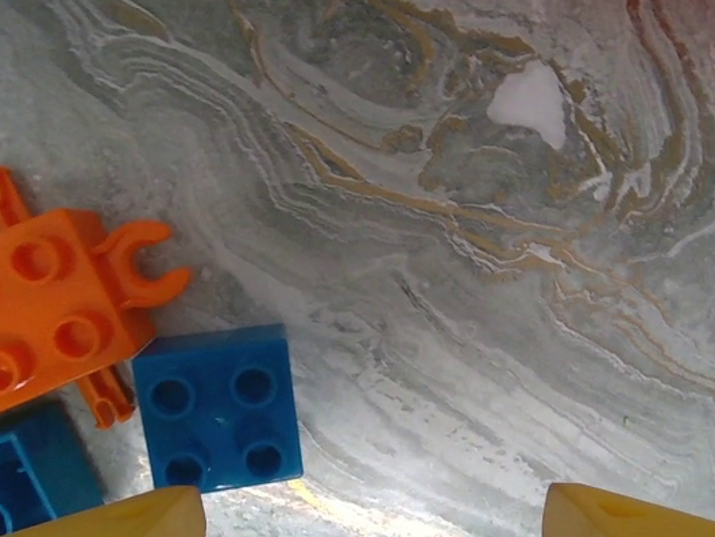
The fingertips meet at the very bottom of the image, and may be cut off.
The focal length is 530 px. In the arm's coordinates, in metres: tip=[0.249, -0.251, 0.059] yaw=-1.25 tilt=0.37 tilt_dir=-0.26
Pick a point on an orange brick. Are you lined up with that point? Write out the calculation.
Orange brick: at (20, 316)
Spot straight below the gripper: (335, 431)
Offset right in the image ≈ -0.063 m
Offset up in the image ≈ 0.033 m
Image right, in the arm's axes = (cos(yaw), sin(yaw)) = (cos(-1.25), sin(-1.25)) = (0.315, -0.949)
Image up, in the arm's axes = (-sin(yaw), cos(yaw)) = (0.949, 0.315)
Move = offset right × image right + offset up × image up = -0.063 × (0.315, -0.949) + 0.033 × (0.949, 0.315) = (0.011, 0.070) m
Goal = tip + move = (0.249, -0.251) + (0.011, 0.070) = (0.260, -0.181) m
Length of the move = √(0.011² + 0.070²) = 0.071 m
Lined up (within 0.02 m)? 0.071 ≥ 0.02, so no
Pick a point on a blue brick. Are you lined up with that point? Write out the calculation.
Blue brick: at (216, 409)
Spot straight below the gripper: (335, 431)
Offset right in the image ≈ -0.027 m
Offset up in the image ≈ 0.013 m
Image right, in the arm's axes = (cos(yaw), sin(yaw)) = (cos(-1.25), sin(-1.25)) = (0.315, -0.949)
Image up, in the arm's axes = (-sin(yaw), cos(yaw)) = (0.949, 0.315)
Move = offset right × image right + offset up × image up = -0.027 × (0.315, -0.949) + 0.013 × (0.949, 0.315) = (0.004, 0.030) m
Goal = tip + move = (0.249, -0.251) + (0.004, 0.030) = (0.253, -0.221) m
Length of the move = √(0.004² + 0.030²) = 0.030 m
Lined up (within 0.02 m)? 0.030 ≥ 0.02, so no
